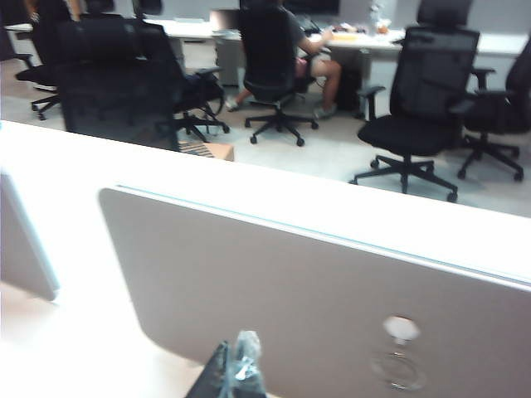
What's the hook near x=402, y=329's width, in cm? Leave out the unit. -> 3.6
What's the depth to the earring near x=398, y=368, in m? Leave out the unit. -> 0.448
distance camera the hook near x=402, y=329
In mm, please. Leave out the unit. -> 409
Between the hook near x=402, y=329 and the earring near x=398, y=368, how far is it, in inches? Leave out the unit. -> 2.8
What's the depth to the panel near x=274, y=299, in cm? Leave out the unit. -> 47.2
